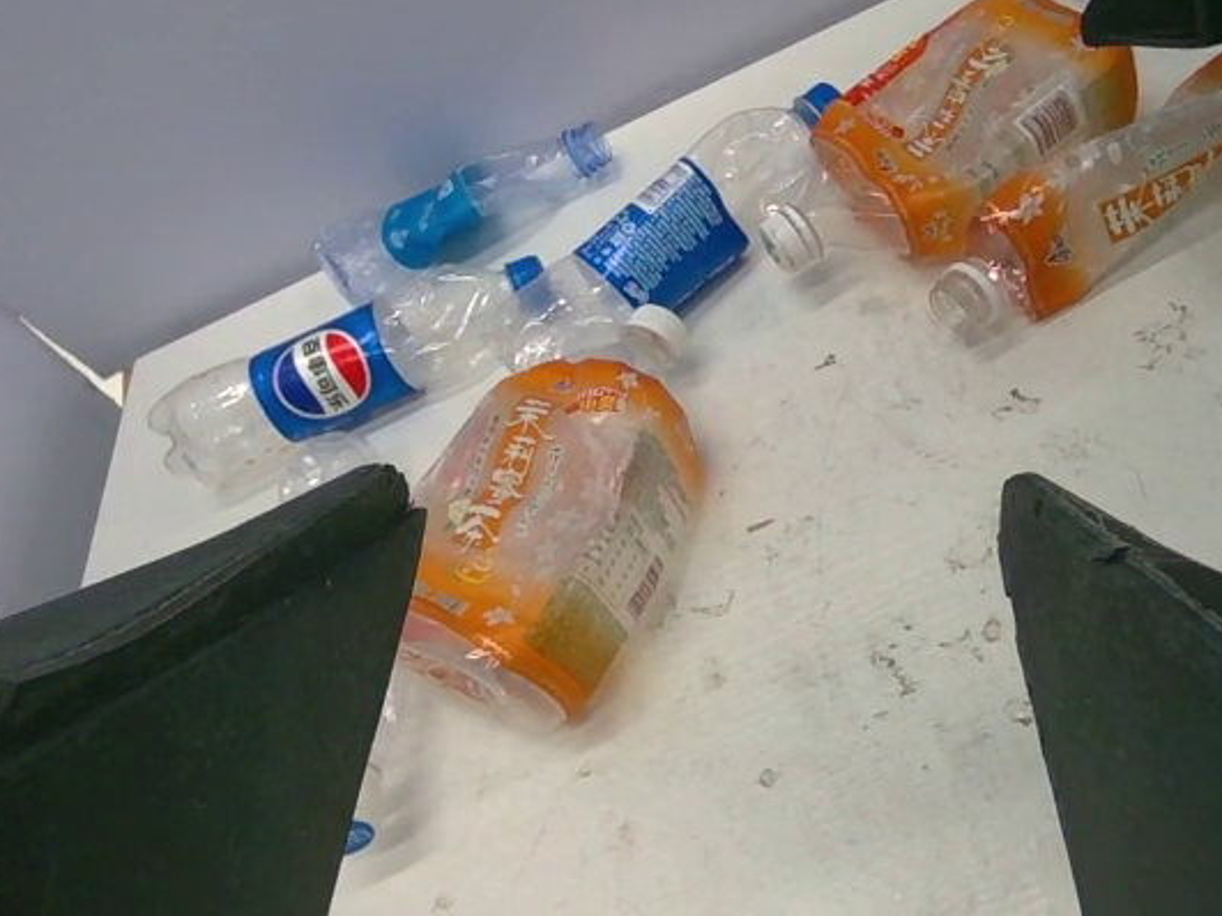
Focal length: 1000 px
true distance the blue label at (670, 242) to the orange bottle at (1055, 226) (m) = 0.187
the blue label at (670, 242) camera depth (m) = 0.504
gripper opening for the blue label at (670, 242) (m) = 0.071
